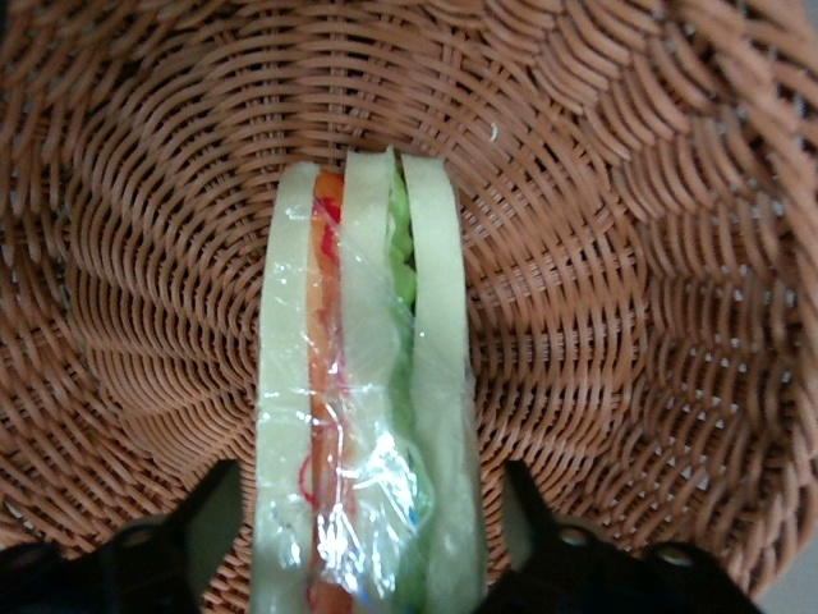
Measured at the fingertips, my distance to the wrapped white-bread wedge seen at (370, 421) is 63 millimetres.
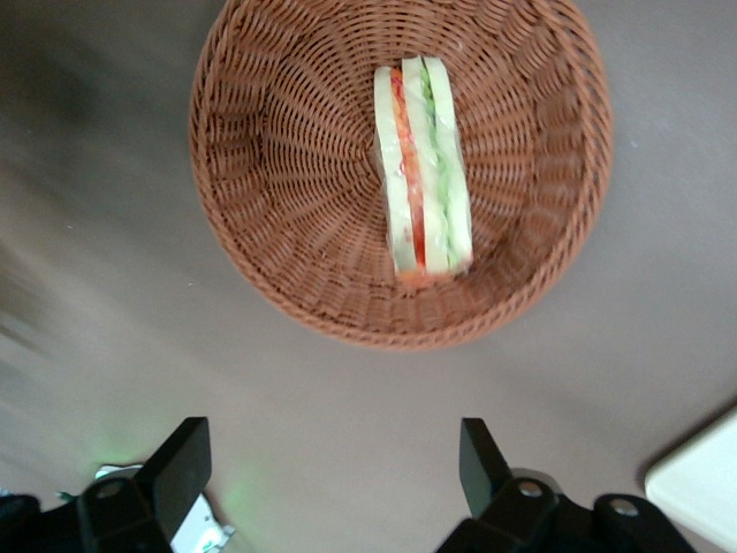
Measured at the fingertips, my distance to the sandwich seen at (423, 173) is 164 millimetres.
